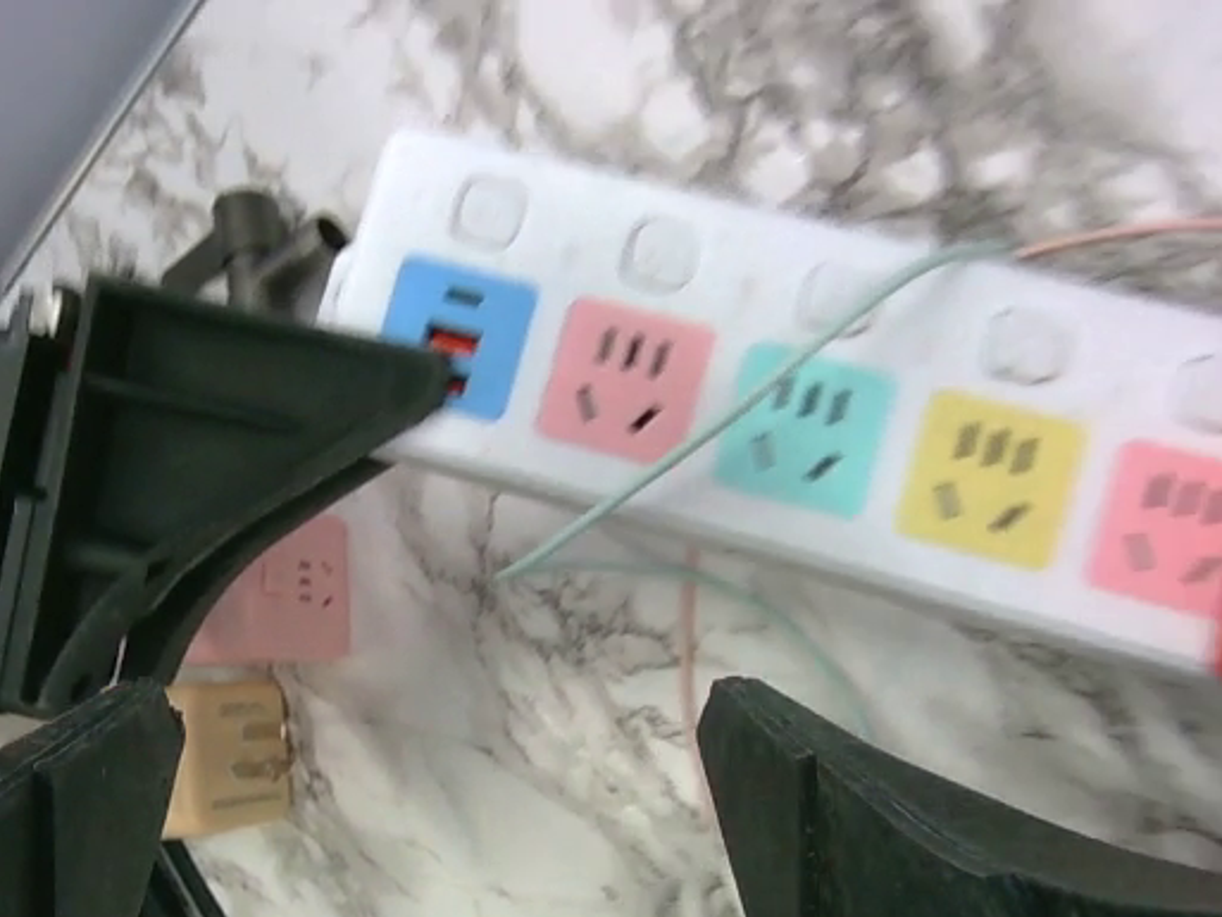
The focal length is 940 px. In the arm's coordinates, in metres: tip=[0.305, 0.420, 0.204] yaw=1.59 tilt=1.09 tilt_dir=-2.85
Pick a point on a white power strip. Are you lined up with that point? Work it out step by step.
White power strip: at (1008, 451)
Where the gripper would land if lowered straight down: (714, 709)
Error right in the image ≈ 0.088 m
Error up in the image ≈ 0.055 m
Image right, in the arm's axes = (cos(yaw), sin(yaw)) = (cos(1.59), sin(1.59)) = (-0.019, 1.000)
Image up, in the arm's axes = (-sin(yaw), cos(yaw)) = (-1.000, -0.019)
Move = error right × image right + error up × image up = 0.088 × (-0.019, 1.000) + 0.055 × (-1.000, -0.019) = (-0.057, 0.087) m
Goal = tip + move = (0.305, 0.420) + (-0.057, 0.087) = (0.248, 0.507) m
Distance to move = √((-0.057)² + 0.087²) = 0.104 m
Lined up (within 0.02 m)? 0.104 ≥ 0.02, so no
